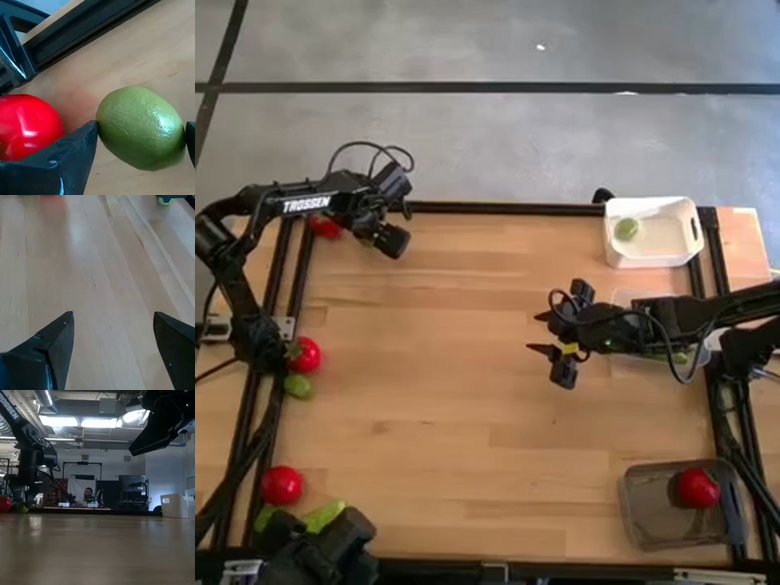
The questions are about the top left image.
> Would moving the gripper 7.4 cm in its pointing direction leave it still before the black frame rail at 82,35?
no
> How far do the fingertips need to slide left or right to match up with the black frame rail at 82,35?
3.9 cm to the left or so.
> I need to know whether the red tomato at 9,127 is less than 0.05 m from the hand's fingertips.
no
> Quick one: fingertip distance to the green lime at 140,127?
The fingertips are 1.2 cm from the green lime at 140,127.
